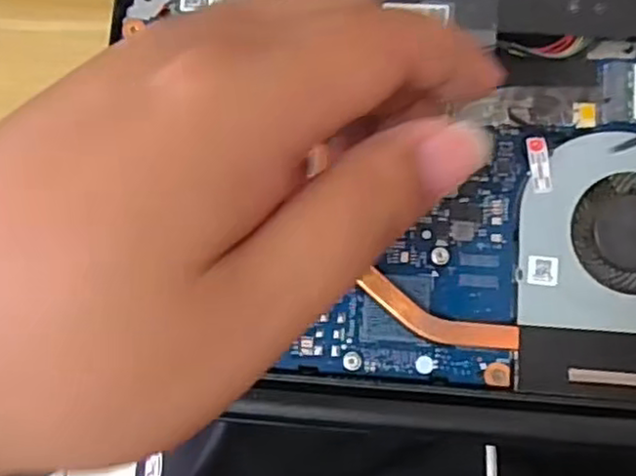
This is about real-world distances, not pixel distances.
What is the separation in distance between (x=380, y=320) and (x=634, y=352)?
8.8 cm

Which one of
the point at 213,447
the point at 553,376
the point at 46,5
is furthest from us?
the point at 213,447

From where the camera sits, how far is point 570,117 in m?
0.244

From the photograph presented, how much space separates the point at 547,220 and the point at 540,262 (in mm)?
15

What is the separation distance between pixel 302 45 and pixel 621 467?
1.112 feet

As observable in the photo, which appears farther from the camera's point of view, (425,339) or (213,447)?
(213,447)

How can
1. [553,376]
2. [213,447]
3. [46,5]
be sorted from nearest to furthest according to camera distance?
[553,376] < [46,5] < [213,447]

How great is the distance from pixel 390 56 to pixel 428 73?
0.054ft

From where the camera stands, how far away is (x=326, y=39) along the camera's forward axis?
12.8cm

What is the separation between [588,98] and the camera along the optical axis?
24.3 centimetres

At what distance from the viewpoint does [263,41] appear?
0.122 m

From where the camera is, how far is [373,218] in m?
0.132

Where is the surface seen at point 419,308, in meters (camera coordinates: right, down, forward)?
(0.037, 0.025, 0.242)

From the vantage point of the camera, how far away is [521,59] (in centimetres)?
24.5

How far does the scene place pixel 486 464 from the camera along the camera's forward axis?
0.373 meters

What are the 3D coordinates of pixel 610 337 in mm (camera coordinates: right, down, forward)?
(102, 34, 236)

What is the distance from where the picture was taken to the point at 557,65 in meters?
0.245

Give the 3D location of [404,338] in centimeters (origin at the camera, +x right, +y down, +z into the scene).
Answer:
(3.1, 3.6, 24.4)

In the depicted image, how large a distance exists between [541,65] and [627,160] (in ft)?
0.150

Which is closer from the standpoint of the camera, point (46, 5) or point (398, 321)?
point (398, 321)

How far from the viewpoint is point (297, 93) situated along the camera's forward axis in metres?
0.122
